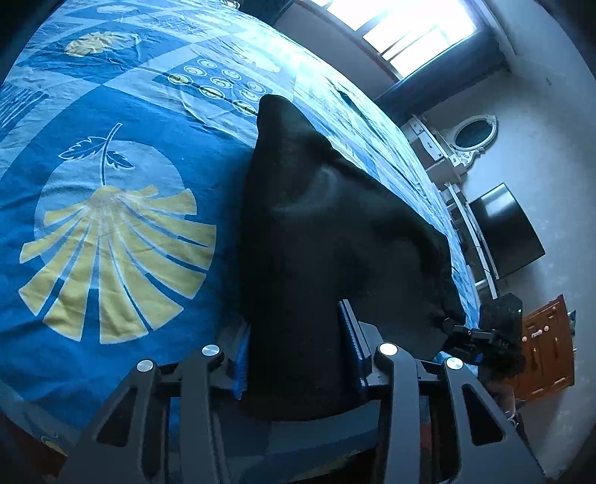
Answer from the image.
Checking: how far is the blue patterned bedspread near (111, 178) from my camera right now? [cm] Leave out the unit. 10.2
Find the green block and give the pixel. Not found.
